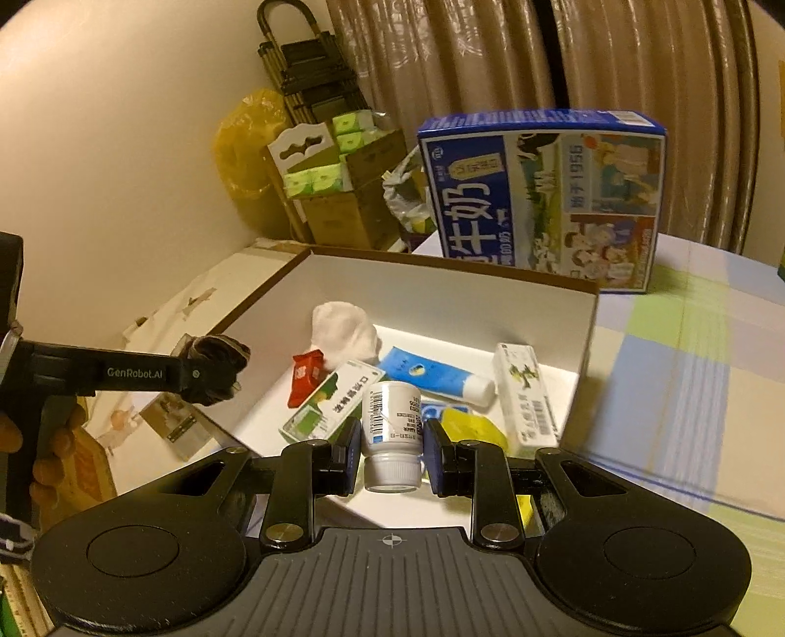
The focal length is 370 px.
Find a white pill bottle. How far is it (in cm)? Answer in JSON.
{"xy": [393, 431], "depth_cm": 13.2}
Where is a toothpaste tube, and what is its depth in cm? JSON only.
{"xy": [437, 375], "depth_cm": 37.9}
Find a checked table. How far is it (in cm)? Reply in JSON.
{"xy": [687, 372], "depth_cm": 30.5}
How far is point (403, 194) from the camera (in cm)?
116.5
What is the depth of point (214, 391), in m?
0.238
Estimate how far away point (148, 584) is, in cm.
3.7
